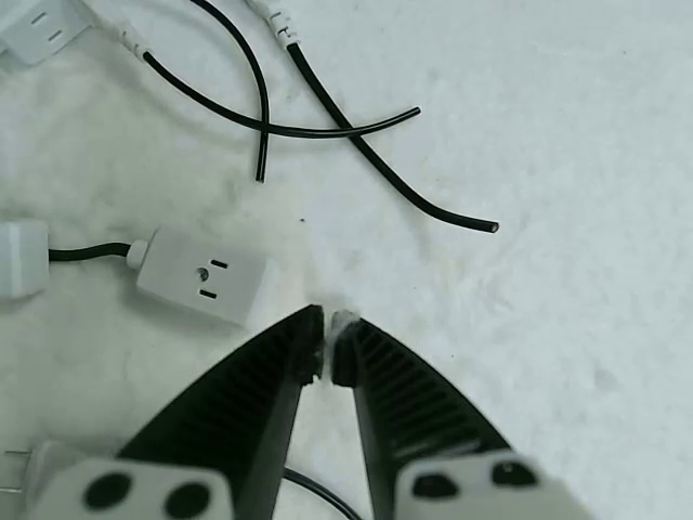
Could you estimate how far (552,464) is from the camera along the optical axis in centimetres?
19.5

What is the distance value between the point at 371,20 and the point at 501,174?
9.3 centimetres

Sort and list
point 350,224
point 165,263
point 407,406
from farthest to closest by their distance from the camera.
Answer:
point 350,224, point 165,263, point 407,406

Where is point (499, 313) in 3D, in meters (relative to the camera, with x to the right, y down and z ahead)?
(0.060, 0.022, 0.205)

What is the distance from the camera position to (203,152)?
0.692 feet

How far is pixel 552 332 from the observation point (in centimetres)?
20.4

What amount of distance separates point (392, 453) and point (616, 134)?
0.197 metres

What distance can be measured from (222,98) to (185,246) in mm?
74

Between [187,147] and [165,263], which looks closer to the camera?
[165,263]

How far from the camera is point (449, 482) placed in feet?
0.246

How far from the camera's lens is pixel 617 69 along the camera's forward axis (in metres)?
0.226

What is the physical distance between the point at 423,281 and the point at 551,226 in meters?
0.061

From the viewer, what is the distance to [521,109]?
0.724ft

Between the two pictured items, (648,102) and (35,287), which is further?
(648,102)

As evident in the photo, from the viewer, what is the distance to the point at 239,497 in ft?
0.239

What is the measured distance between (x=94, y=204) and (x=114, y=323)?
5.1cm

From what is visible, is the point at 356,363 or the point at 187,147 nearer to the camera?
the point at 356,363

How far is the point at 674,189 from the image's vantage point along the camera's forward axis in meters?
0.217

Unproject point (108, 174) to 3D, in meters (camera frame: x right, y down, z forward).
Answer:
(-0.105, -0.036, 0.207)

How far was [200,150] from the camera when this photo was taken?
0.211m

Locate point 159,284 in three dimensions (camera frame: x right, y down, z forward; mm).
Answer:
(-73, 9, 181)

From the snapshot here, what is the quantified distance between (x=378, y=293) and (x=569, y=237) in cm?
8.6

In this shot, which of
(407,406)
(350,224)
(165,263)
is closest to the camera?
(407,406)
